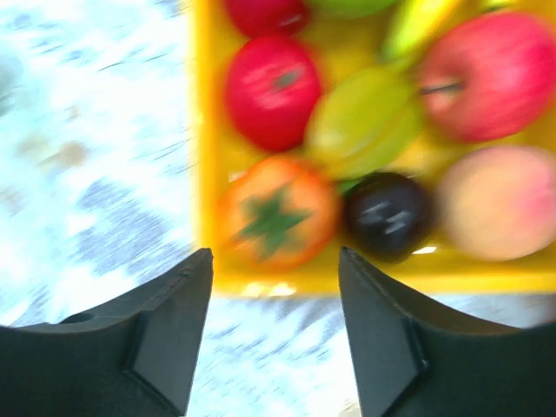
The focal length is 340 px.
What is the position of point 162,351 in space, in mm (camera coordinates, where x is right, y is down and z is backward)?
(-28, 34, -82)

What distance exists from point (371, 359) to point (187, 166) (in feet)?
0.783

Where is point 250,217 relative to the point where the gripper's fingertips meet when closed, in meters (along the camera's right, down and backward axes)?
(-0.016, -0.016, -0.069)

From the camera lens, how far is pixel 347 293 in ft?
0.395

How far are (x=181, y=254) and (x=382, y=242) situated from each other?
0.558ft

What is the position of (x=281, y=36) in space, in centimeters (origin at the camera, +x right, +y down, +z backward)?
(0.2, -11.2, -21.7)

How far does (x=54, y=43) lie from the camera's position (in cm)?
30.7

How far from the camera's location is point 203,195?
22.5 cm

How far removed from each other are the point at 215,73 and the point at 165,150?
0.308 feet

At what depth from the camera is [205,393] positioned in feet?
0.958

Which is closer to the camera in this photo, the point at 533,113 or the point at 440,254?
the point at 533,113

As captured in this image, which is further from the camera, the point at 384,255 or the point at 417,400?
the point at 384,255

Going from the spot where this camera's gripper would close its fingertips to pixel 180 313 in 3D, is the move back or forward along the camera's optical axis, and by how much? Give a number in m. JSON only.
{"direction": "back", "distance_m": 0.053}

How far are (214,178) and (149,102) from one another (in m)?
0.122

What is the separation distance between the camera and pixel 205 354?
0.292 metres

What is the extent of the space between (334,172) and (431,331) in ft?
0.537

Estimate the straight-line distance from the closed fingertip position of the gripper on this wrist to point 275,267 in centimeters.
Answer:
7.6

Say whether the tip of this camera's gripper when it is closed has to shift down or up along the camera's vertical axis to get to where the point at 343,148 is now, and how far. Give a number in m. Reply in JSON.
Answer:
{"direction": "up", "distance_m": 0.058}

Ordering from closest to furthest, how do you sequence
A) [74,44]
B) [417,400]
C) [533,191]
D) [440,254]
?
[417,400] < [533,191] < [440,254] < [74,44]

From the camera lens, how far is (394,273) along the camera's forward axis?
214 millimetres

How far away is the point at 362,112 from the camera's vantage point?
0.688 ft

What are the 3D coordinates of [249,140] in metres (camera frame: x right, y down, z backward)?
(-0.020, -0.050, -0.238)

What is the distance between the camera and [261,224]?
0.711 ft

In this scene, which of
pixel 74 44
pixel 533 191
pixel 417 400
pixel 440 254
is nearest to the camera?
pixel 417 400

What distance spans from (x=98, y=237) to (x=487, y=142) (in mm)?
321

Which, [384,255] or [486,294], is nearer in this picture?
[384,255]

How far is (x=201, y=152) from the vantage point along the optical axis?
0.736 feet
